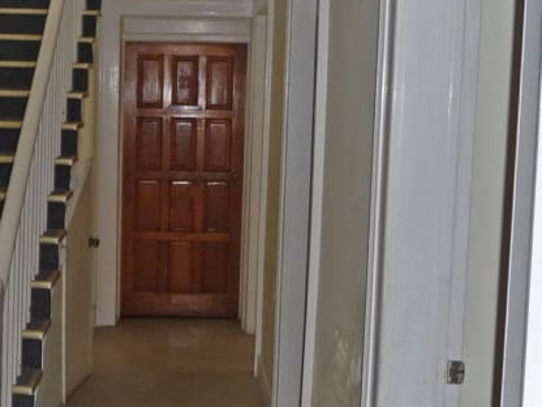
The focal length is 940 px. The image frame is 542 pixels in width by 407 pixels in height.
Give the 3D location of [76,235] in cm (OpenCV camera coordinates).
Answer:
(-100, 16, 476)

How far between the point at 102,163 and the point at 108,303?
98 centimetres

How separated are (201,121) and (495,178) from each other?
4489mm

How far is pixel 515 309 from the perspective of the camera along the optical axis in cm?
135

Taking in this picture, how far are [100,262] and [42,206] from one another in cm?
236

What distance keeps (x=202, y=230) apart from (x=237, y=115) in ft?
2.79

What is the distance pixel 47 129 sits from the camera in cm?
404

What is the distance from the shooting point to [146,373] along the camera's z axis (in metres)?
5.36

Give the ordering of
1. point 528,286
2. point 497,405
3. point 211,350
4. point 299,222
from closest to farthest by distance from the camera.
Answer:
point 528,286 < point 497,405 < point 299,222 < point 211,350

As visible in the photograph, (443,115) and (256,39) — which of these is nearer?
(443,115)

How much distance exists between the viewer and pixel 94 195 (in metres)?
5.53

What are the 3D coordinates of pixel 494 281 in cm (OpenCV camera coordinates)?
(52, 18, 227)

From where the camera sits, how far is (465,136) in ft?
7.53

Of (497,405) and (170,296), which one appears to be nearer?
(497,405)

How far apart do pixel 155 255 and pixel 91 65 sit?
5.33 ft

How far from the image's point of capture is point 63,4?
14.6 feet

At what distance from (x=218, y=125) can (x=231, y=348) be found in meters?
1.61

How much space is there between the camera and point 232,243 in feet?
22.1

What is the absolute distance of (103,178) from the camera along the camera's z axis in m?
6.22

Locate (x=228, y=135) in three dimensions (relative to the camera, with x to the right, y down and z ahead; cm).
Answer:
(-30, -48, 667)

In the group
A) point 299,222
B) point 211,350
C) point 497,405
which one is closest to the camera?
point 497,405

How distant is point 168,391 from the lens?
5044 millimetres

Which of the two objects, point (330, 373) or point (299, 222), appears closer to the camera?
point (330, 373)
